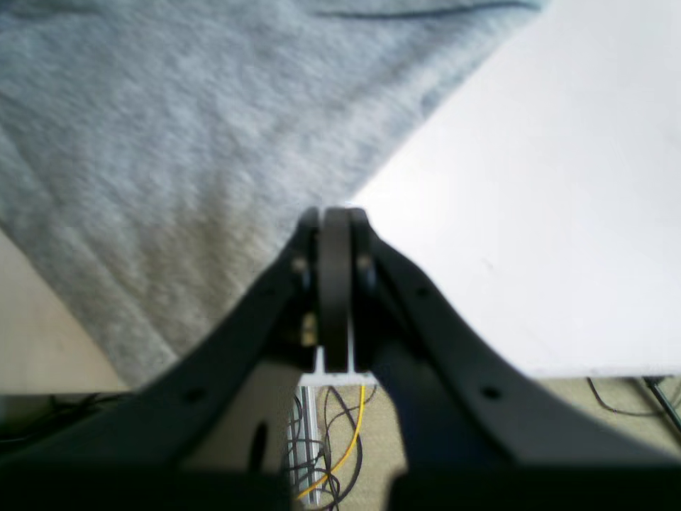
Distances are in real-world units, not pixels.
Point <579, 130> lies at a distance from point <494, 367> of about 13.2 centimetres.
The z-distance from the camera to point <42, 340> is 17.1 centimetres.
Of the two, point <109, 355> and point <494, 367>, the one nearest the camera is point <494, 367>.
The depth of point <476, 305> is 15.5 centimetres.
The camera is separated from point <469, 111> by 15.6 centimetres.
Relative to the camera, point <139, 267> sits at a depth of 16.6 centimetres.
